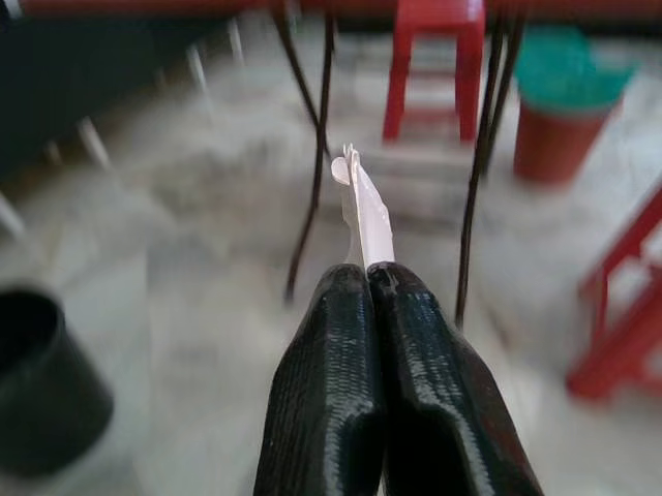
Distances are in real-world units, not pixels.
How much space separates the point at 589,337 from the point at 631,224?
0.842 feet

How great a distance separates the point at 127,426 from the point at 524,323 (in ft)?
2.869

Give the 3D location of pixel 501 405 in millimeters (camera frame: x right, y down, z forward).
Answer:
(24, 22, 60)

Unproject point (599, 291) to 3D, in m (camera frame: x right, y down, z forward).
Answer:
(0.593, 0.091, 0.934)

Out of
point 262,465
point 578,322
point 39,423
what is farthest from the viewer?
point 578,322

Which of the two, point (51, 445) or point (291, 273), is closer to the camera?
point (51, 445)

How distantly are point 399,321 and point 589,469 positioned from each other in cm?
90.9

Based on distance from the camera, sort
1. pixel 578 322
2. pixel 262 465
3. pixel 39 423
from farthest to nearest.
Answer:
pixel 578 322
pixel 39 423
pixel 262 465

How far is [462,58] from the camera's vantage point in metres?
1.008

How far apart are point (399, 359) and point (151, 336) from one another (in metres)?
1.056

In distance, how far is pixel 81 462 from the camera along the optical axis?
32.49 inches

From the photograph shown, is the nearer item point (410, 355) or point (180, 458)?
point (410, 355)

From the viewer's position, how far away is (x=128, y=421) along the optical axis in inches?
33.83

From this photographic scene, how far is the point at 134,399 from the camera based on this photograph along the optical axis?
88.9 centimetres

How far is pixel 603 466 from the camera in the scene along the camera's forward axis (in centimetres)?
76.2

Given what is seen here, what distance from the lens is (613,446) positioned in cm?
78.1

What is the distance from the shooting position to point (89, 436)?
824 mm

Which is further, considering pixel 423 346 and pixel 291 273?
pixel 291 273

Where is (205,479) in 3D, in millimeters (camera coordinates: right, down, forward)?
(-231, 416, 765)

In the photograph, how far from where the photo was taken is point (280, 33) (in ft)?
2.061

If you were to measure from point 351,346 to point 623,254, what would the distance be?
1022 mm

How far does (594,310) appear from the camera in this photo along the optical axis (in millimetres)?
930

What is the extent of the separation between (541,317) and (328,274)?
3.305 ft
